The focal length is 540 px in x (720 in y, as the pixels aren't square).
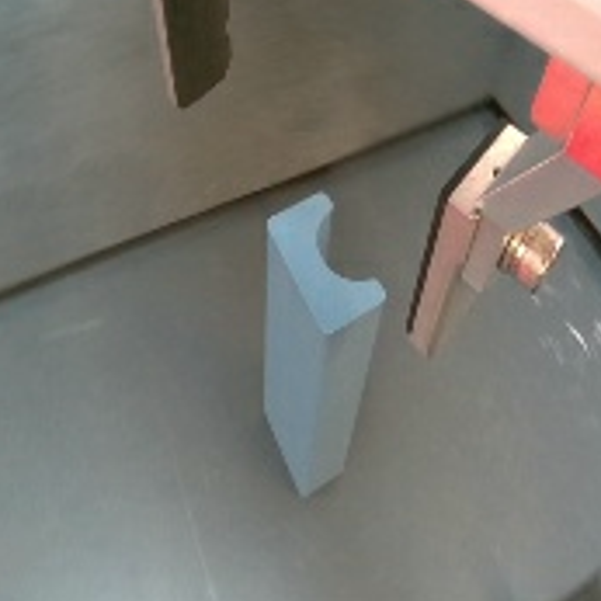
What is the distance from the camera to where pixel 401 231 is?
316 millimetres

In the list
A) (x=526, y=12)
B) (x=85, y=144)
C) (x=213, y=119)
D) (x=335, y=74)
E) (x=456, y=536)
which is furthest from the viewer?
(x=335, y=74)

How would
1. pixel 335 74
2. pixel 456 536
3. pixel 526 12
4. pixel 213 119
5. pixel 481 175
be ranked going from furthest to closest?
pixel 335 74 → pixel 213 119 → pixel 456 536 → pixel 481 175 → pixel 526 12

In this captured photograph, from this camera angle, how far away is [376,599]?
226mm

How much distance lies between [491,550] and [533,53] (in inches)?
9.31

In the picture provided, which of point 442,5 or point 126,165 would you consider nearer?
point 126,165

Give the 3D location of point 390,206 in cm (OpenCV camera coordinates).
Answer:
(5.3, -4.2, 32.3)

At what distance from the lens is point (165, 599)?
0.722ft

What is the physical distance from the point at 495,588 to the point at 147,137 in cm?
23.3

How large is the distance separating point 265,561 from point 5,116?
20.3 cm

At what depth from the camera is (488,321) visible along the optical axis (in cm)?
29.1

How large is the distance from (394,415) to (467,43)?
19.4cm

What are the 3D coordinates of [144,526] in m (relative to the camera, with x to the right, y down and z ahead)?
(-0.068, 0.073, 0.232)

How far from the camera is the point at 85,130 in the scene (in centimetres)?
27.5

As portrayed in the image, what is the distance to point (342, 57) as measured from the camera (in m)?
0.318

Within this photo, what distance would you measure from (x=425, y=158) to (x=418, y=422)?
0.138 m

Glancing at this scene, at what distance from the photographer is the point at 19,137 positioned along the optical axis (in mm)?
264

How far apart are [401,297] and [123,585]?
172 mm

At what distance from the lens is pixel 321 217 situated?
0.595 ft

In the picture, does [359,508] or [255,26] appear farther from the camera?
[255,26]

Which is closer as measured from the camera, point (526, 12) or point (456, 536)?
point (526, 12)

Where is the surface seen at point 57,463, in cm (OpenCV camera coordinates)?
(-11.0, 5.6, 24.2)

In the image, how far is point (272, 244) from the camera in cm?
17.9
